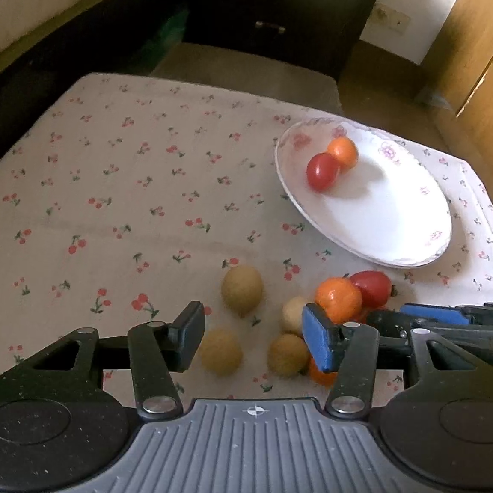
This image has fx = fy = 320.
6.2 cm of clearance, enough for the red tomato located at (324, 167)? Write 1 for yes and 0 for no.
1

What distance separates the orange located at (338, 295) from the red tomato located at (324, 167), in centimeters? Digits only.
12.4

In this picture, how far from the camera is the cherry-print cloth, in centimeters? Digits only.
23.5

